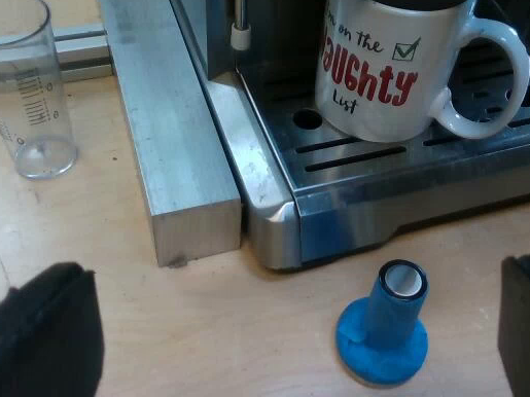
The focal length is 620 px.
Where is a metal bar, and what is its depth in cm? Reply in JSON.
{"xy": [191, 193], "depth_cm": 35.4}
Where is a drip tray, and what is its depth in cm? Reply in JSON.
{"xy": [358, 190], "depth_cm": 36.0}
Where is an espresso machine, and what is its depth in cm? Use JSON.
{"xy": [326, 193], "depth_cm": 35.5}
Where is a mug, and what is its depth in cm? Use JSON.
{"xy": [399, 21], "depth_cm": 31.9}
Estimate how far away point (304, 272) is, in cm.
38.3
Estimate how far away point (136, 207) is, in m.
0.41
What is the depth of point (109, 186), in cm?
41.7
